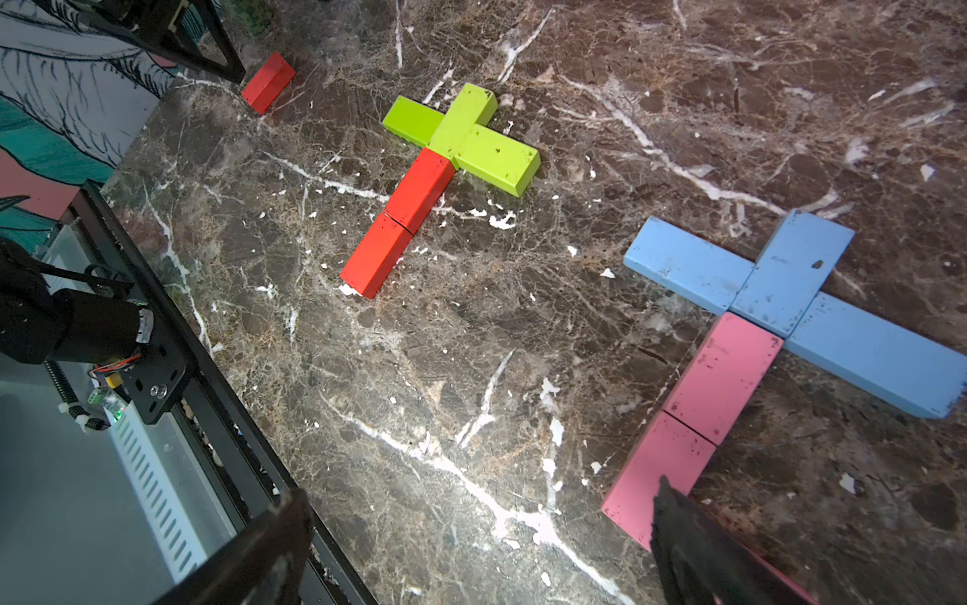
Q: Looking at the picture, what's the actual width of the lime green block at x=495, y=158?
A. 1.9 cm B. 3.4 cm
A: B
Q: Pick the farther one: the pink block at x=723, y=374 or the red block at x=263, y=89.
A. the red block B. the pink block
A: A
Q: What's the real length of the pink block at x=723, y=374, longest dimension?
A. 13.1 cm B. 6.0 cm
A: B
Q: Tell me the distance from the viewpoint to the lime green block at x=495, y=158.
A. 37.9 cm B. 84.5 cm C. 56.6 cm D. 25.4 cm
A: D
